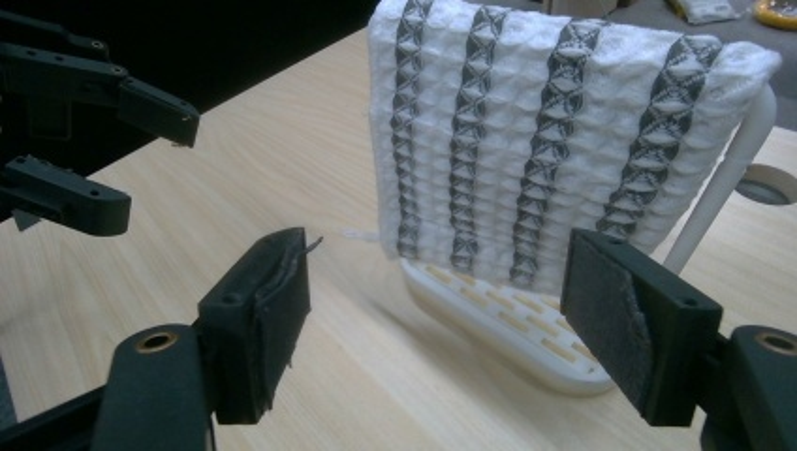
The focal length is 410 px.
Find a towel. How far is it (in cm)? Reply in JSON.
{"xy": [555, 121], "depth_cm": 14.7}
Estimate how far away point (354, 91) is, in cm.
51.2
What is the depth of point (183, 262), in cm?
35.9
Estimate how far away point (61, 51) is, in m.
0.212
